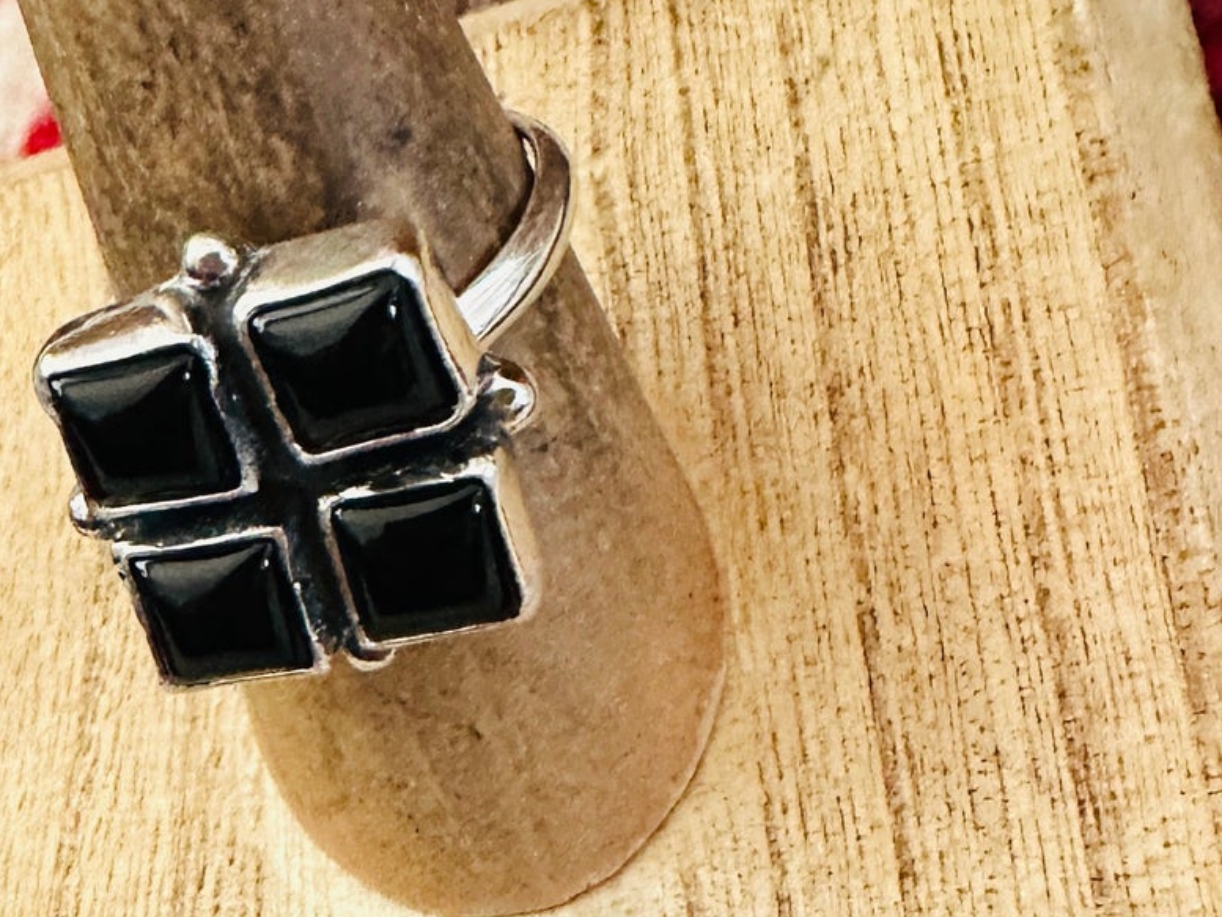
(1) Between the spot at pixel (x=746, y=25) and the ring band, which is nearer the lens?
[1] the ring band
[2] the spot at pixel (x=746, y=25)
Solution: 1
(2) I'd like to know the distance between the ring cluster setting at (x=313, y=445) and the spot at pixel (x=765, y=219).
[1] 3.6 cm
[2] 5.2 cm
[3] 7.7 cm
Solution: 2
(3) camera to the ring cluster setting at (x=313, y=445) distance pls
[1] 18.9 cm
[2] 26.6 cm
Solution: 1
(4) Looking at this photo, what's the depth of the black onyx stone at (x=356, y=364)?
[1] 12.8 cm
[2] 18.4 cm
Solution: 2
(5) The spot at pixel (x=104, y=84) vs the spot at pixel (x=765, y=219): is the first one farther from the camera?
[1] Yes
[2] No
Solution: 2
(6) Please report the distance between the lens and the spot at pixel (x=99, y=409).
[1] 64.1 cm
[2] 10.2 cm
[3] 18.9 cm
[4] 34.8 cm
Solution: 3
